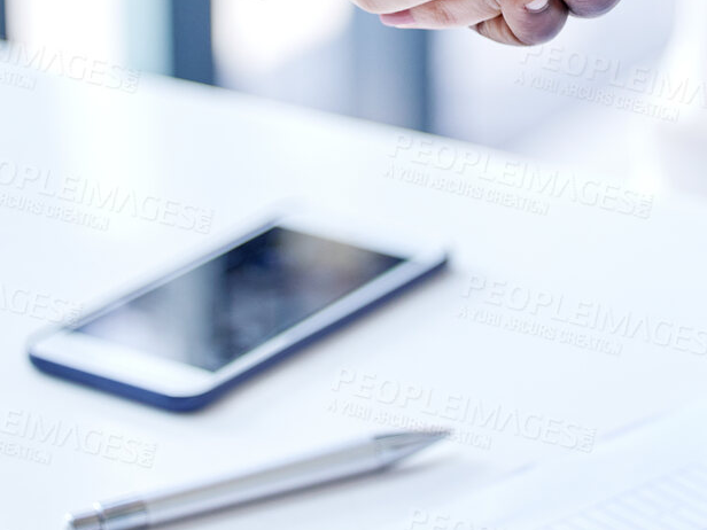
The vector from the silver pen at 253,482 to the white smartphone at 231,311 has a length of 10.1 centimetres.
